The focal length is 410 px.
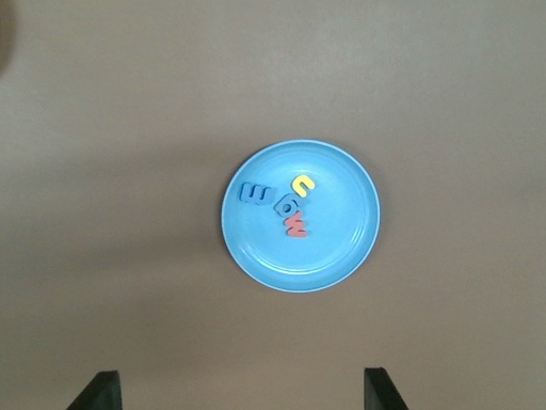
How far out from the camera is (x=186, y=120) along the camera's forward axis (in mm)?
509

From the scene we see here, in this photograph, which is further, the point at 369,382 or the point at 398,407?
the point at 369,382

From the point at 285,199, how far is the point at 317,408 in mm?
330

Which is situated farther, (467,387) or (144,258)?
(467,387)

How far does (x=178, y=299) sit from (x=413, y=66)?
0.424m

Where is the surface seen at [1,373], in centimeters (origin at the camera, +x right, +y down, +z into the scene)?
(-39.6, 24.5, 58.4)

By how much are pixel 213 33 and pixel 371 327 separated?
1.434 ft

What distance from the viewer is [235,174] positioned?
526mm

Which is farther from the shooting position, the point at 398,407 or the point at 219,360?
the point at 219,360

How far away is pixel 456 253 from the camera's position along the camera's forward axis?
55.7cm

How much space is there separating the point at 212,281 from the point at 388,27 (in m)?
0.385

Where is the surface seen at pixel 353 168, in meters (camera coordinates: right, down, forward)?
(0.099, -0.045, 0.514)

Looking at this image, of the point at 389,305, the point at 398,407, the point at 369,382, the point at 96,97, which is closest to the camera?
the point at 398,407

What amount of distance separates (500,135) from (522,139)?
0.029 m

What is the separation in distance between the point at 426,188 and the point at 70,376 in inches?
22.31

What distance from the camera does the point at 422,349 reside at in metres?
0.590

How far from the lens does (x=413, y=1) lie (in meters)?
0.483

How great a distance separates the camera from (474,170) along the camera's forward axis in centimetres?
53.1

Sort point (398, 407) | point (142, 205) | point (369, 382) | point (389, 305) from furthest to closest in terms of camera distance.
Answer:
point (389, 305) → point (142, 205) → point (369, 382) → point (398, 407)

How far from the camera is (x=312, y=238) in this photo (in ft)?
1.781

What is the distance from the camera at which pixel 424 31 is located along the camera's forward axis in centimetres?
49.1

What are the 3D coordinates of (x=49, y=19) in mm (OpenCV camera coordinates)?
(-256, -212, 478)

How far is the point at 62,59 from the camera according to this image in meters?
0.489
